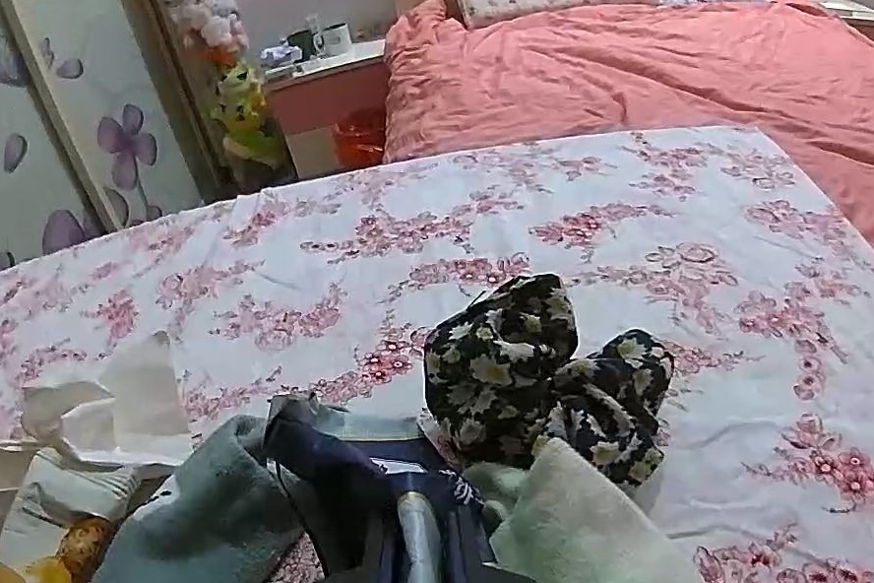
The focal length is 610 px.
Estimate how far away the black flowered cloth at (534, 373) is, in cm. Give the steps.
Real span ≈ 7.3 cm
Edge pixels: (423, 355), (668, 395)
Span in the image = √((668 − 423)² + (395 − 355)²) = 248 px
Distance from the camera = focal length × real span / span in the image = 610 × 7.3 / 248 = 18.0 cm
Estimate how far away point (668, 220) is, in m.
0.276
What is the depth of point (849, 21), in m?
1.509
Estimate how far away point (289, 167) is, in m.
2.132
